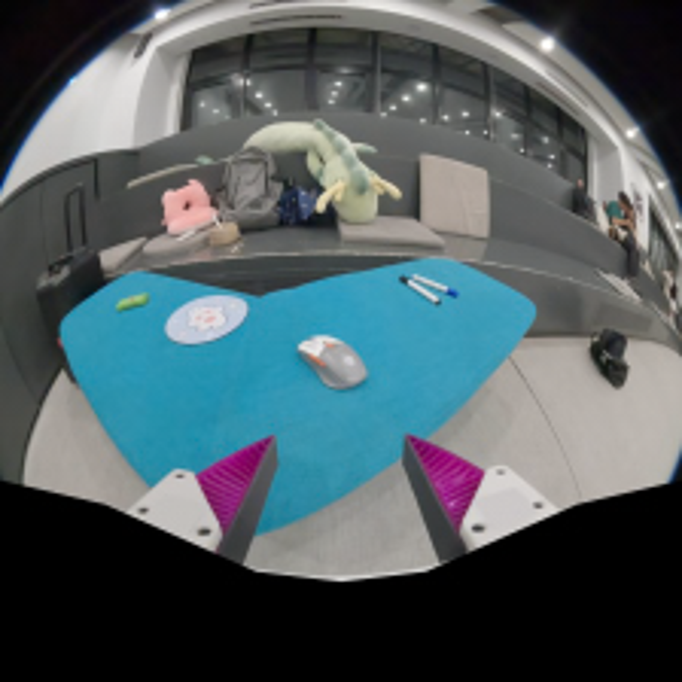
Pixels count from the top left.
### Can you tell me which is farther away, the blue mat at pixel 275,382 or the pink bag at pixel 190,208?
the pink bag

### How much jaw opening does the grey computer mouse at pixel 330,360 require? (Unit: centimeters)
6.5 centimeters

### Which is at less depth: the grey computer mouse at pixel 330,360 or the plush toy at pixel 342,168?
the grey computer mouse

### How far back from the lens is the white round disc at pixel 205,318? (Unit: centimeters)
53.8 centimeters

